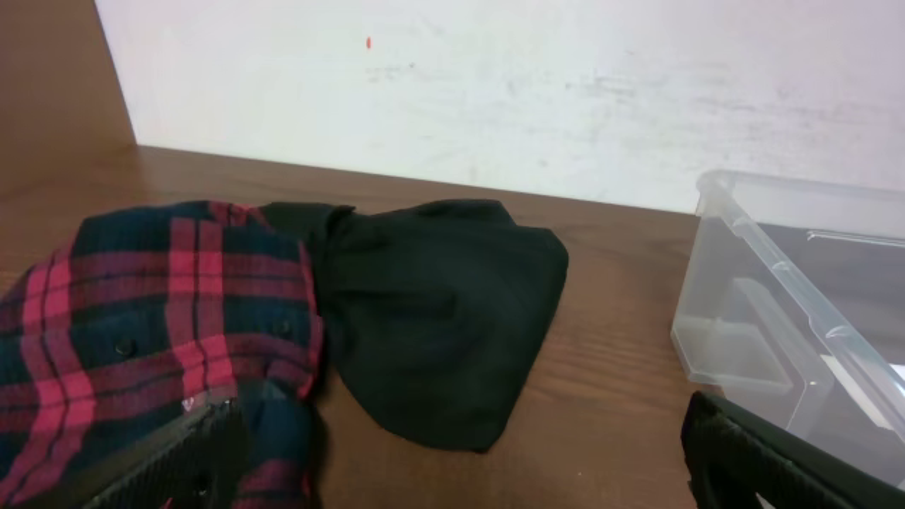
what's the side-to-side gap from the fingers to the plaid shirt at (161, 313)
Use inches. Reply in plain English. To line the gripper up with the plaid shirt at (161, 313), it needs to move 6.2 inches left.
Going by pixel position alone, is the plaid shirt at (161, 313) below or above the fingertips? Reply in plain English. In the picture, the plaid shirt at (161, 313) is above the fingertips.
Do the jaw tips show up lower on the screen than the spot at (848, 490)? No.
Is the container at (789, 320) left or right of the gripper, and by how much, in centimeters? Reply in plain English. I need to move sideways to line up with the container at (789, 320), and the move is 17.0 centimeters right.
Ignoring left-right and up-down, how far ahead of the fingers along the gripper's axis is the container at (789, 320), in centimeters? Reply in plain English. The container at (789, 320) lies ahead of the gripper tips, along the gripper axis, by 12.3 centimeters.
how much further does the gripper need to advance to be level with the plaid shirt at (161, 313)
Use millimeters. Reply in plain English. The approach-axis offset between the TCP and the plaid shirt at (161, 313) is 134 millimeters.
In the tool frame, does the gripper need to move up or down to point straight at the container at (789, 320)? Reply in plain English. In the gripper frame, pointing straight at the container at (789, 320) requires the gripper to move down.
